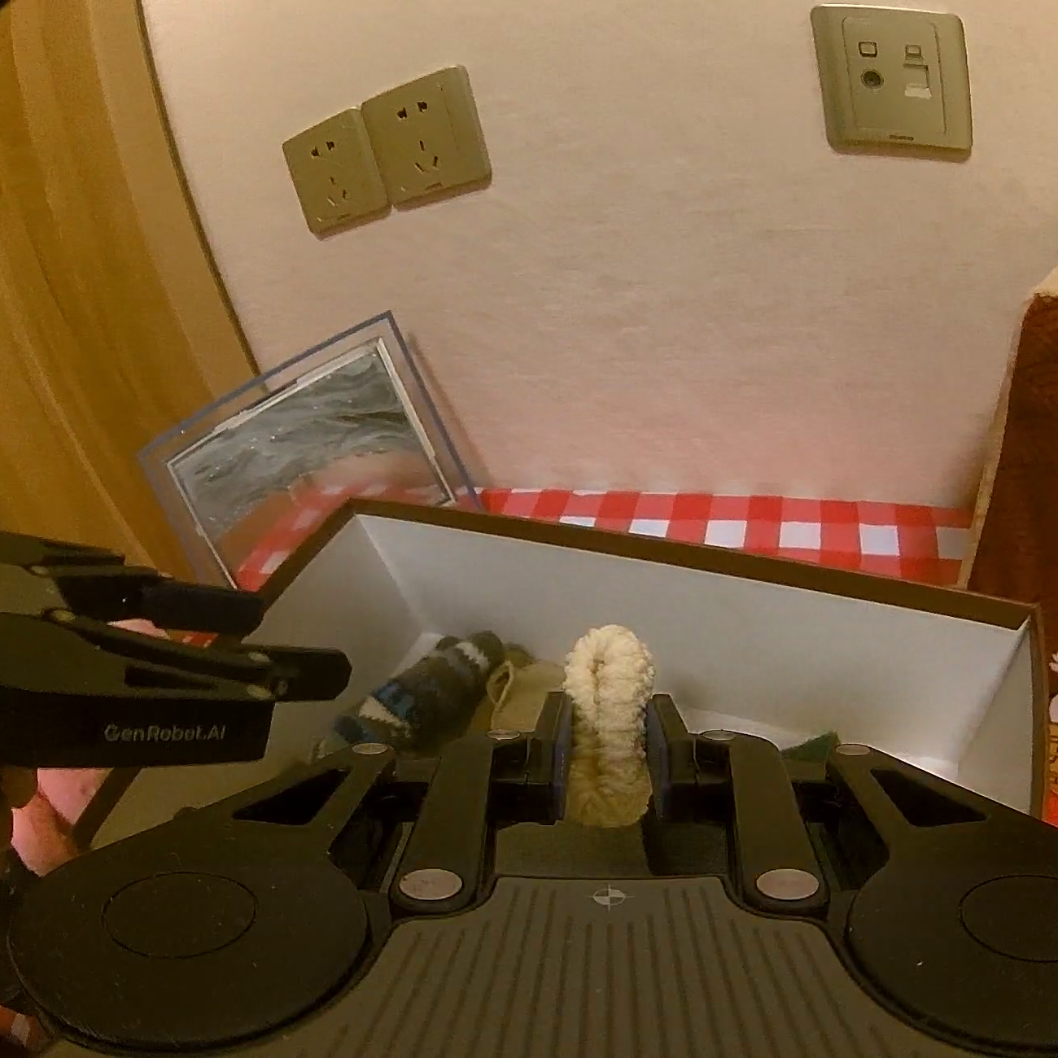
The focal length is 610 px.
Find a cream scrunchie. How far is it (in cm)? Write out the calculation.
Location: (611, 666)
Opposite edges: (609, 626), (609, 827)
Size in the image = 827 − 626 = 201 px
Actual size ≈ 5.0 cm
Depth = focal length × actual size ÷ size in the image = 610 × 5.0 ÷ 201 = 15.2 cm
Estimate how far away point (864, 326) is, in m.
0.33
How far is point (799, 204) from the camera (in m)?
0.29
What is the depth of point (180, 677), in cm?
12.3
